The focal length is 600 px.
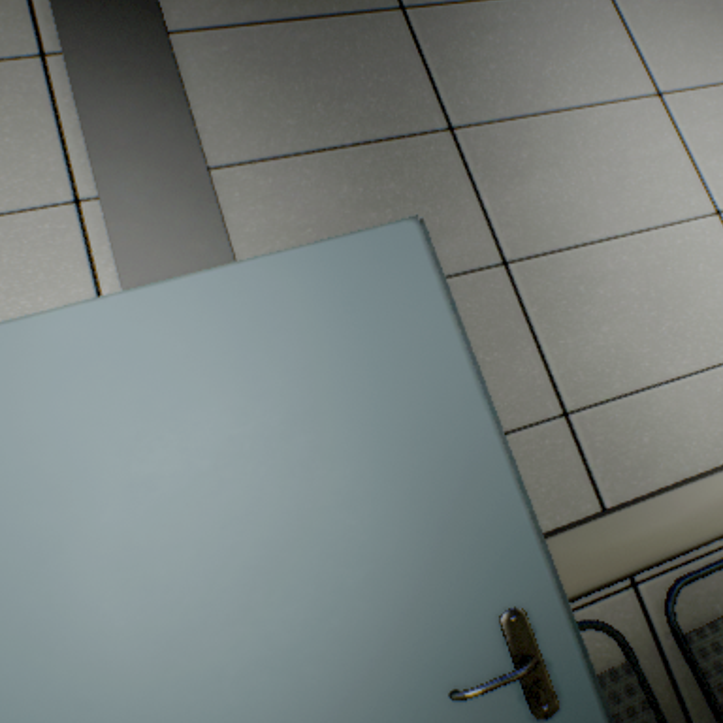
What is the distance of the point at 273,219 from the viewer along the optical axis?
5.76 feet

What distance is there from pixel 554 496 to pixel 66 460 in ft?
3.95

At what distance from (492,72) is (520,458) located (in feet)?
4.27

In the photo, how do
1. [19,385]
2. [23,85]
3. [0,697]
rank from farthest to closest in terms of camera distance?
[23,85] > [19,385] > [0,697]

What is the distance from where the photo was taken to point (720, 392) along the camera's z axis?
177 cm

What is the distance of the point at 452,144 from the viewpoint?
75.5 inches

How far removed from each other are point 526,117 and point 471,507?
4.39ft

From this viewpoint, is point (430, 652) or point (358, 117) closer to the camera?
point (430, 652)

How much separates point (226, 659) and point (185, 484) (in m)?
0.37

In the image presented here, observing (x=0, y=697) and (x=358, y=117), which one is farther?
(x=358, y=117)

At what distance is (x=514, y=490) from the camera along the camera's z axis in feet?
4.49

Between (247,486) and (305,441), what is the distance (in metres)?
0.16

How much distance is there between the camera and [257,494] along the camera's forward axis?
1347 mm

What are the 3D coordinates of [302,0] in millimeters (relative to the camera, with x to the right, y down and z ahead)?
(-187, -1172, 2013)

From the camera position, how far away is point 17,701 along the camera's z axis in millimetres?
1219

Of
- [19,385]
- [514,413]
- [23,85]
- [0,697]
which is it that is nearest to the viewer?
[0,697]

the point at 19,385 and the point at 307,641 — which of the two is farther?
the point at 19,385

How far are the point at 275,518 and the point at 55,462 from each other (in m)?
0.49

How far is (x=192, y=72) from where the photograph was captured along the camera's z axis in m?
1.87

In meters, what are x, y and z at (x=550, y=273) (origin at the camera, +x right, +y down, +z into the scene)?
(0.58, -0.27, 1.82)

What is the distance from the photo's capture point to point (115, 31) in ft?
6.06

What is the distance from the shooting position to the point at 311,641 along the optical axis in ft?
4.15

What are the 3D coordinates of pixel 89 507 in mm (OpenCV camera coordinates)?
(-579, 315, 1328)
